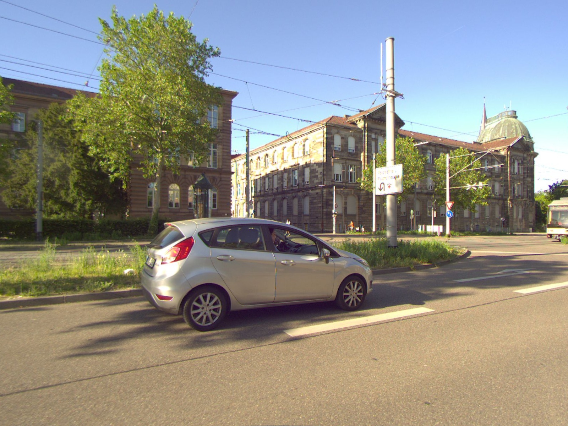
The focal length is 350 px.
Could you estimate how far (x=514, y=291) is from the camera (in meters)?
7.26

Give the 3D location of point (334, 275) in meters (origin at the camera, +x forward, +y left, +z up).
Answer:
(5.66, -0.82, -0.97)

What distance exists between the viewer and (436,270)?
32.9ft

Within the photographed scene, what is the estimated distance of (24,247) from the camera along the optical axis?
14.2 metres

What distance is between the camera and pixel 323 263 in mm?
5474

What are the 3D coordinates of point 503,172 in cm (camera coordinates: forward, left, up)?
(7359, -4589, 807)

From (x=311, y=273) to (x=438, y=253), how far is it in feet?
29.0

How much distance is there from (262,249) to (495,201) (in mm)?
81036

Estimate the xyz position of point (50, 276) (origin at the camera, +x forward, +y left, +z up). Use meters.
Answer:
(6.92, 4.64, -1.20)

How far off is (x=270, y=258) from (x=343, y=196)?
48287 mm

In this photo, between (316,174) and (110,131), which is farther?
(316,174)

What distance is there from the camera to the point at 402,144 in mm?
46038

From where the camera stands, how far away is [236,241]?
192 inches

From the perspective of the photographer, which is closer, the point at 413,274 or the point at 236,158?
the point at 413,274

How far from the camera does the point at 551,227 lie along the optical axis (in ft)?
89.5

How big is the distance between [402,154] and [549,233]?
894 inches

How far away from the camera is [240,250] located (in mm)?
4869

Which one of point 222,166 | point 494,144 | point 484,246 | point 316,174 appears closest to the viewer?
point 484,246

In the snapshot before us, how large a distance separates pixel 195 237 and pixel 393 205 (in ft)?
152

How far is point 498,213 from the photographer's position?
241ft

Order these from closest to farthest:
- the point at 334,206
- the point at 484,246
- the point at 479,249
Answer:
the point at 479,249
the point at 484,246
the point at 334,206

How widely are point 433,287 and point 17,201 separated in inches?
1732

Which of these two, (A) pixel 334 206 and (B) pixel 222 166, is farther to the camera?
(A) pixel 334 206
